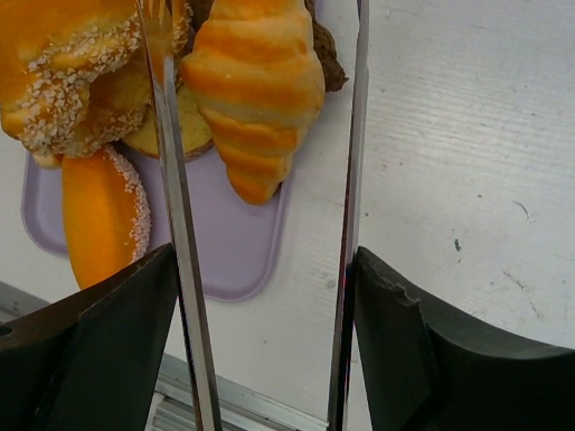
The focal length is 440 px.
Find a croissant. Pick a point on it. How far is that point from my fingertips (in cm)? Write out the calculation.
Where the fingertips would meet: at (263, 255), depth: about 14.9 cm
Croissant: at (257, 71), depth: about 21.9 cm
Forward = object depth - fingertip depth = 21.9 - 14.9 = 7.0 cm
Right of the fingertips: about -0.6 cm
Down from the fingertips: about -8.4 cm
Distance = sqrt(forward^2 + right^2 + down^2) = sqrt(7.0^2 + (-0.6)^2 + (-8.4)^2) = 11.0 cm
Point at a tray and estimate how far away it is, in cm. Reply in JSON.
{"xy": [243, 251], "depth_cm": 32.4}
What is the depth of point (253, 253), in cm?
32.2
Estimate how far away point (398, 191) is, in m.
0.293
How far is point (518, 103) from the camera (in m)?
0.269
